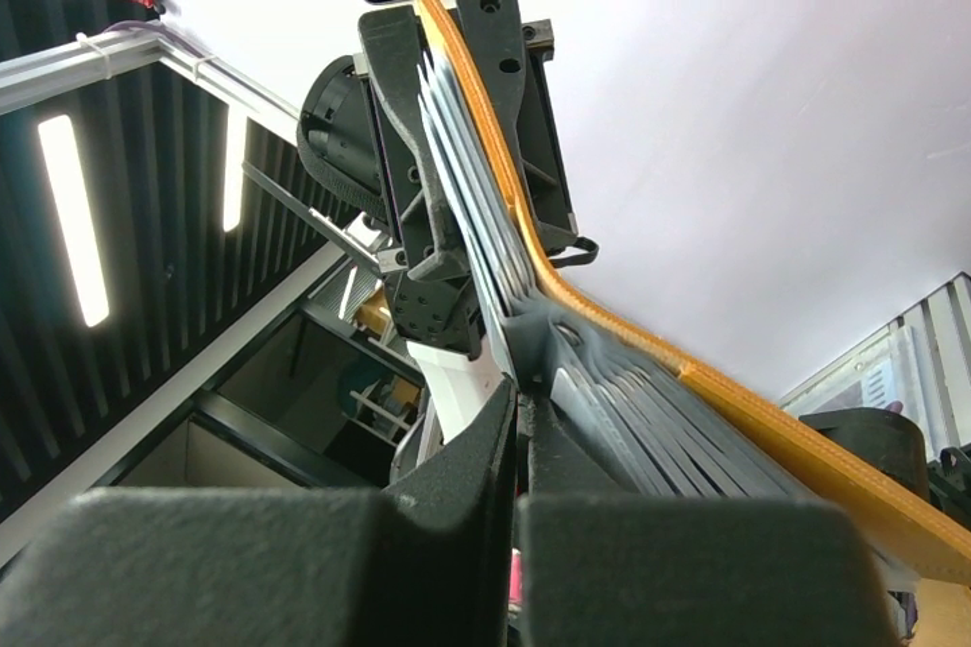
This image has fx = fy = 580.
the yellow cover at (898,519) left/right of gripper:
Right
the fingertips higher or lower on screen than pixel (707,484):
Higher
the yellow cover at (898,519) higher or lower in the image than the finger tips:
Lower
